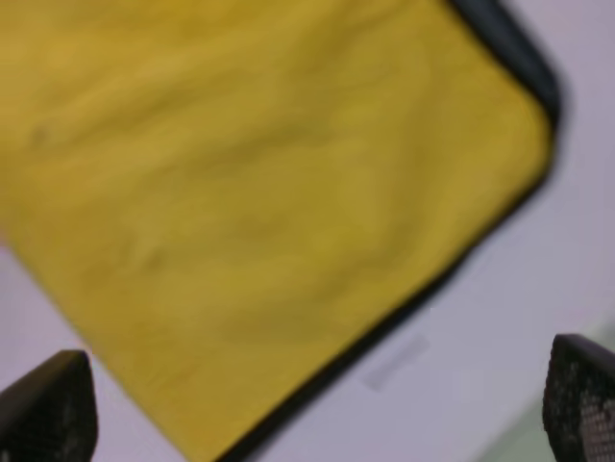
Measure the yellow cloth @ x=241, y=192 to pixel x=83, y=299, straight line. (in millimeters)
94 millimeters
Checking: how far is pixel x=490, y=433 from my camera right now? (in millimeters)
309 millimeters
What's the camera depth reading for the yellow cloth @ x=241, y=192? (in millimeters)
301 millimeters
Along the viewing direction, how far away is pixel x=402, y=67? (in millimeters)
313 millimeters
Guess how far pixel x=169, y=51 is from the lens. (in millimeters)
298 millimeters
What distance is pixel x=83, y=299 from the camera at? (in millimeters)
291 millimeters
So how far is pixel x=402, y=67 from pixel x=317, y=278? (in millimeters)
121 millimeters
